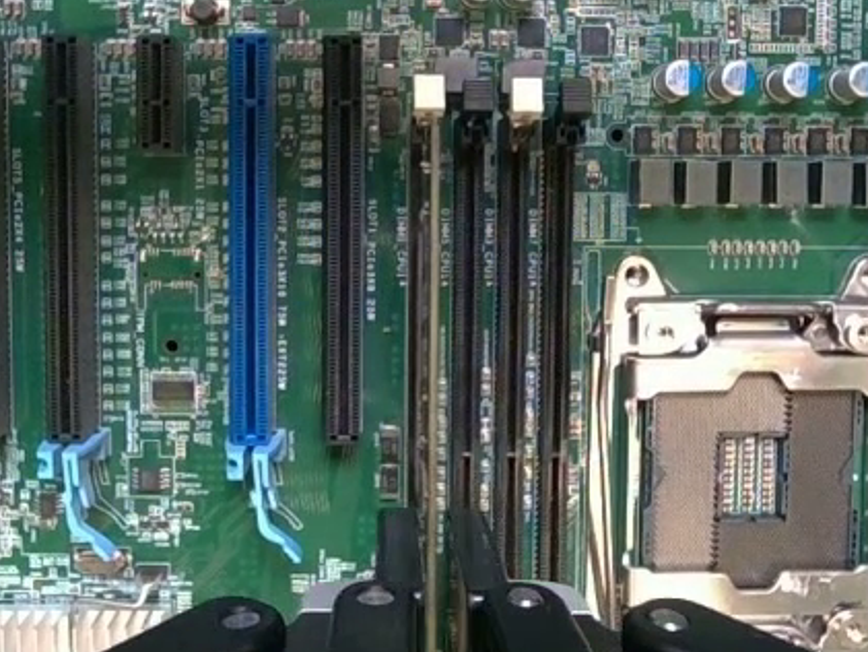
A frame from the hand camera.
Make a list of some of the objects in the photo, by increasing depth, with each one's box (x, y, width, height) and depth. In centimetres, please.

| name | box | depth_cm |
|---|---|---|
| black RAM slot | [41, 37, 58, 405] | 17.8 |
| black RAM slot | [136, 35, 50, 122] | 17.9 |
| blue expansion slot | [227, 33, 74, 530] | 17.9 |
| black RAM slot | [322, 35, 43, 413] | 18.0 |
| black RAM slot | [536, 122, 45, 460] | 18.4 |
| black RAM slot | [449, 111, 40, 397] | 18.6 |
| black expansion slot | [406, 126, 29, 380] | 18.8 |
| black RAM slot | [493, 120, 39, 458] | 18.8 |

